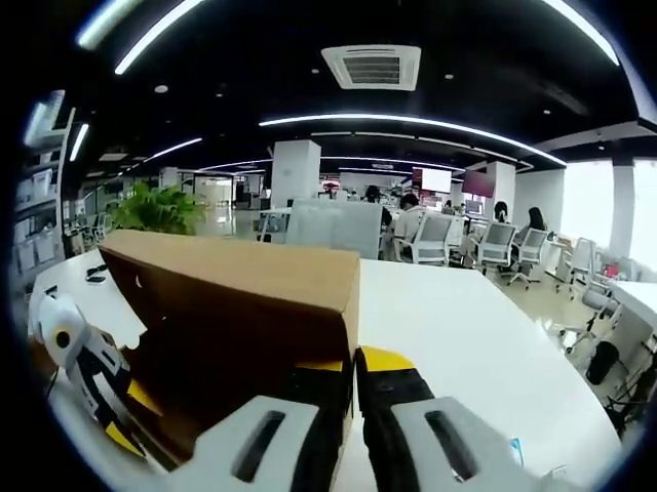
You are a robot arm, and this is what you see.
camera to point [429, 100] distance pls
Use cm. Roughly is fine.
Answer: I'd say 248 cm.
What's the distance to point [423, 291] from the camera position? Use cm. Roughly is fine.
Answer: I'd say 62 cm.
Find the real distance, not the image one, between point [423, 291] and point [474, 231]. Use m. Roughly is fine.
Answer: Approximately 2.67 m.
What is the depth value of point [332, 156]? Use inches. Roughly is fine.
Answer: 197 in.
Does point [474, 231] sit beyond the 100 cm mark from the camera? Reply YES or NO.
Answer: YES
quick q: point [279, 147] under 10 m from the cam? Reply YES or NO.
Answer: YES
